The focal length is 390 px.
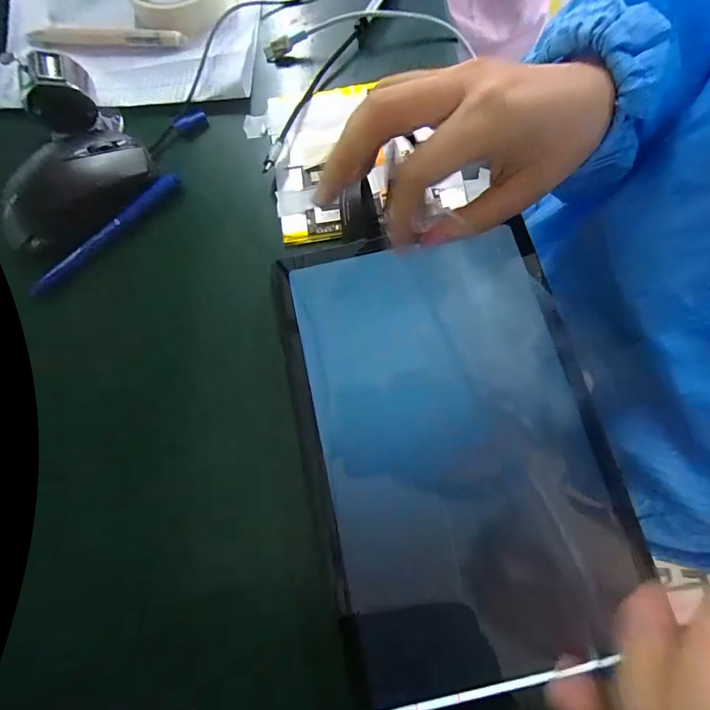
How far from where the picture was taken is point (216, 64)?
304 millimetres

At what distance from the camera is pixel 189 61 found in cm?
31.1

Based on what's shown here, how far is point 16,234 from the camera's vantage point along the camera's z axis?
26.6 centimetres

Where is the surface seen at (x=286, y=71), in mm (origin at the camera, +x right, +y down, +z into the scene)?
(-56, -231, 320)

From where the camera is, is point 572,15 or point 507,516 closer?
point 572,15

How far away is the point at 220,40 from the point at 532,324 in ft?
1.10

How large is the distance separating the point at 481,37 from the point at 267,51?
1.796ft

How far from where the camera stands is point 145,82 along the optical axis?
1.026ft

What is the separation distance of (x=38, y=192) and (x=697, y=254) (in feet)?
1.27

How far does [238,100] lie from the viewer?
0.991 ft

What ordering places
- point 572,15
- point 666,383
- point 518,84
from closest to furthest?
point 518,84, point 572,15, point 666,383

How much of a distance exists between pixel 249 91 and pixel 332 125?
0.236ft

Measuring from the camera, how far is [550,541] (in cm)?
26.9

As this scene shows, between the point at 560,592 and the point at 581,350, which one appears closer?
the point at 560,592

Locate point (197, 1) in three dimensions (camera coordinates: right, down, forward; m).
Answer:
(-0.126, -0.282, 0.313)

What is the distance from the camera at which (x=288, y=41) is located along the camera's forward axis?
30.5cm

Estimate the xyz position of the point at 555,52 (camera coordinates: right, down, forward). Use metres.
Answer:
(0.096, -0.146, 0.188)

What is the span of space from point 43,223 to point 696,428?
1.358 ft

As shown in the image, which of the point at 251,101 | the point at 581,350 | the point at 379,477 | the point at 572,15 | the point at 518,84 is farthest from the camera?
the point at 379,477

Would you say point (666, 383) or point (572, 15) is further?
point (666, 383)

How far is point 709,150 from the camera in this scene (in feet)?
0.59

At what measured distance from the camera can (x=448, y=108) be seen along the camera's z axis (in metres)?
0.16

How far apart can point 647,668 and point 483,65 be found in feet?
0.69
